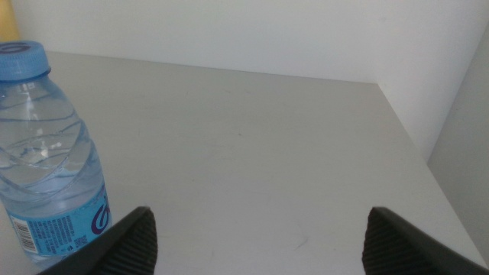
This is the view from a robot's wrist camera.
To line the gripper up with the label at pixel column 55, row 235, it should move 13.0 centimetres left and 6.7 centimetres down.
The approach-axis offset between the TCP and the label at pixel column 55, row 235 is 9.0 centimetres.
